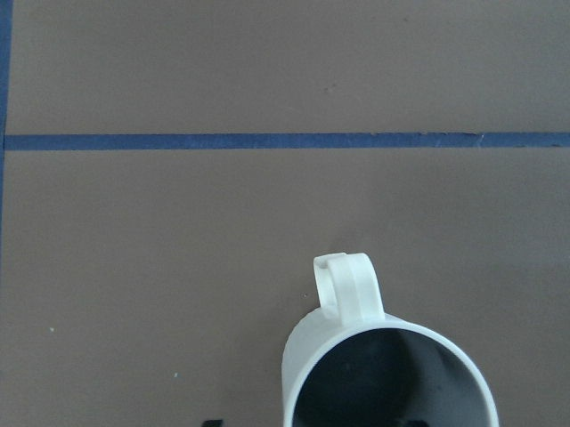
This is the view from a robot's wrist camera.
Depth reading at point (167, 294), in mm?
251mm

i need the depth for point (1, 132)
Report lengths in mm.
255mm

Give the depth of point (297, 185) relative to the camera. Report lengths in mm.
259mm

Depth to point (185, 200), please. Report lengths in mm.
256mm

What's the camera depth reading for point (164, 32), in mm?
264mm

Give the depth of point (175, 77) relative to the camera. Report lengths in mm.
262mm

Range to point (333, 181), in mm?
260mm

